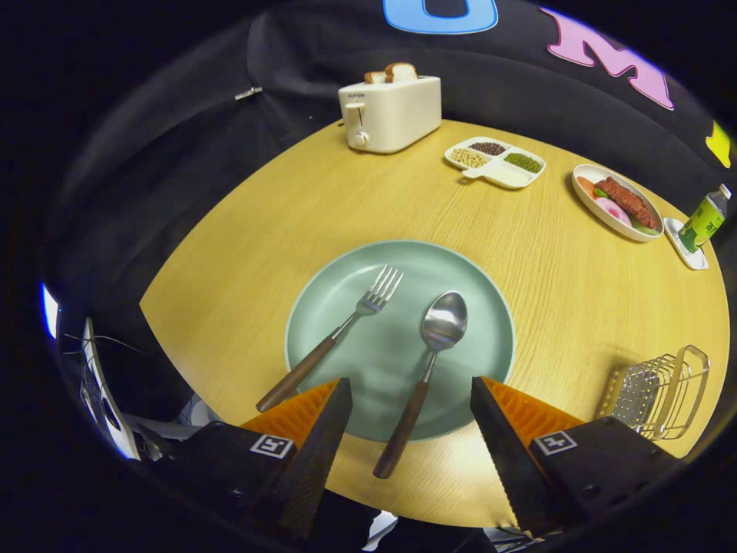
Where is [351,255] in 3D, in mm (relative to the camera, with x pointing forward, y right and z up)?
(246, -17, 24)

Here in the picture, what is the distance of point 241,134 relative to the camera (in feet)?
2.101

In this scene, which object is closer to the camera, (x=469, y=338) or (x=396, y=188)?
(x=469, y=338)

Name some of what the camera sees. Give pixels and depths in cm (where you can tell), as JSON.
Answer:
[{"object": "wire cutlery holder", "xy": [656, 392]}, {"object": "cream toaster", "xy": [391, 114], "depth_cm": 33.2}, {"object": "pale green plate", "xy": [476, 307], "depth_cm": 21.3}, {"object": "fork", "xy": [345, 326], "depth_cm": 22.0}, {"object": "green bottle", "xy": [705, 220]}, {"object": "spoon", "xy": [426, 361], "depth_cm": 19.8}]

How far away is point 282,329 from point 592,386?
322mm

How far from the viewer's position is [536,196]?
29.8cm

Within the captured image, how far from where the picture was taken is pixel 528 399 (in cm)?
9.4

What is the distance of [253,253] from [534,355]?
359 mm

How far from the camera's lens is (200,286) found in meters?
0.309

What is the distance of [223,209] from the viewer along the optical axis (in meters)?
0.415

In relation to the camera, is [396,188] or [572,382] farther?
[396,188]

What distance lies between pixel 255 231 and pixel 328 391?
304 millimetres

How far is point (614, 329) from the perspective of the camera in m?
0.166

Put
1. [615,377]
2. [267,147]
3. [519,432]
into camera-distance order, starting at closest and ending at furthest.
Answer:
1. [519,432]
2. [615,377]
3. [267,147]

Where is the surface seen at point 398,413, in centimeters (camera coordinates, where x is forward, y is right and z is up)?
(17.4, 2.0, -12.7)

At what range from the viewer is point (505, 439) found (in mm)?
69

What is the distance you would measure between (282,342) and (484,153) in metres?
0.441

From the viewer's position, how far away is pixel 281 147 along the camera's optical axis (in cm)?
78.9
